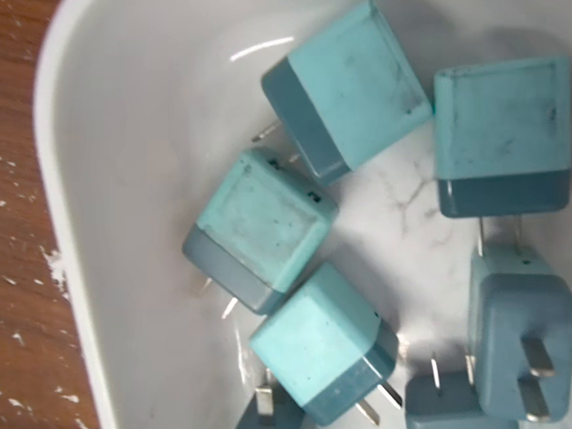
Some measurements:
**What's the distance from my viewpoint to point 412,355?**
18.6 cm

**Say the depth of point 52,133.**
13.0 cm

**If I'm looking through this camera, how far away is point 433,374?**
17.0 cm

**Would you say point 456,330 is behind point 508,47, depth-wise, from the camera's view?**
yep

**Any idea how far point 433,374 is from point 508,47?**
11.7 cm

